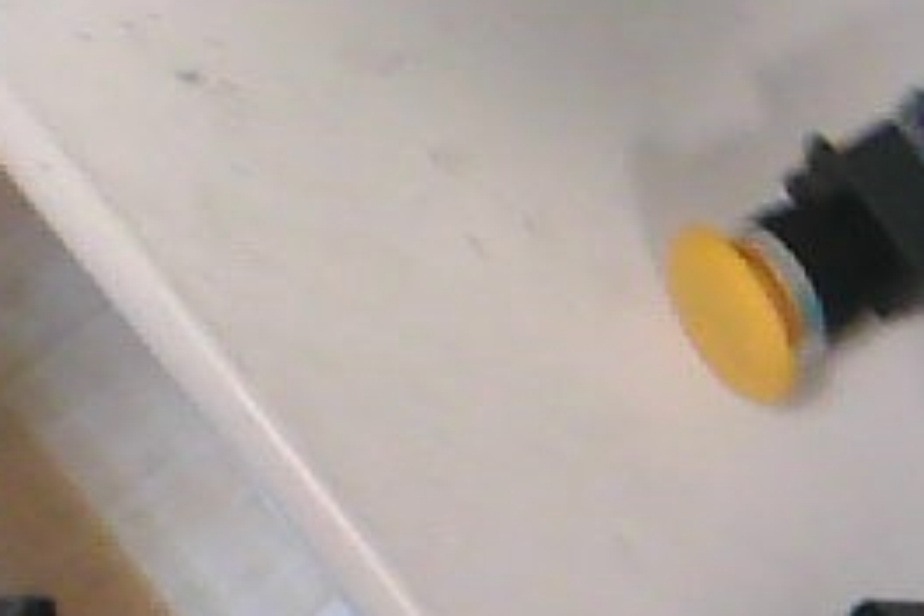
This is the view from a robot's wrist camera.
I'm about to grab the yellow button located at [747, 330]. How wide is it, in metres? Leave out the unit. -> 0.038
How much distance separates the camera from the yellow button located at [747, 330], in metres? Leave out the unit. -> 0.344
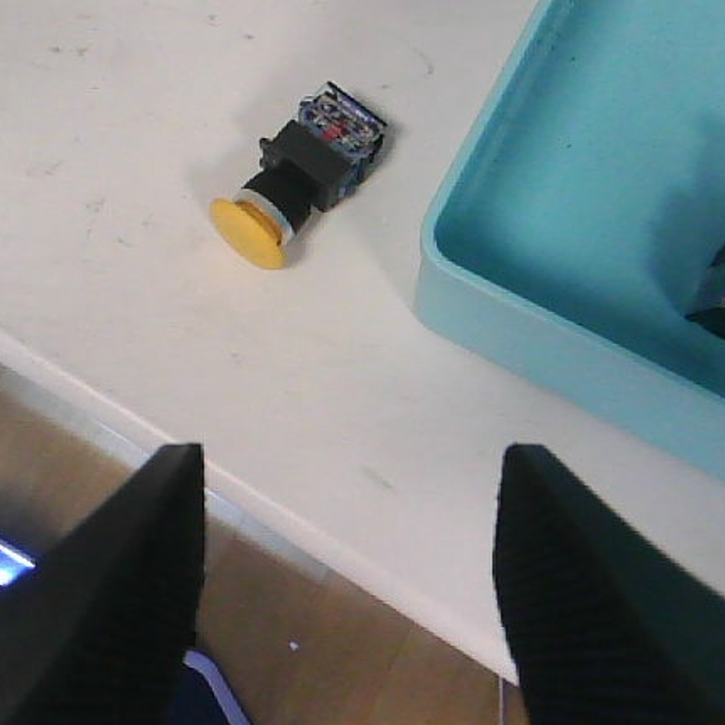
How much distance separates the camera from the yellow button, in metres? Leave out the unit. -> 0.331
